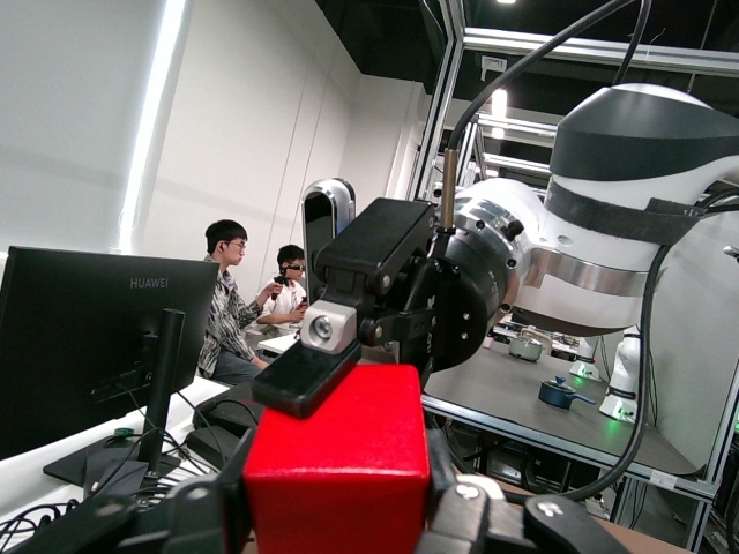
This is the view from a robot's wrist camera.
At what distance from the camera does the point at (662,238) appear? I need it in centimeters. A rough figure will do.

26 centimeters

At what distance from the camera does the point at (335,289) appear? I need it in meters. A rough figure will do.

0.16 meters

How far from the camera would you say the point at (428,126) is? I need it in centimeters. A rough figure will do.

122 centimeters

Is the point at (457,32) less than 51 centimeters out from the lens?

no

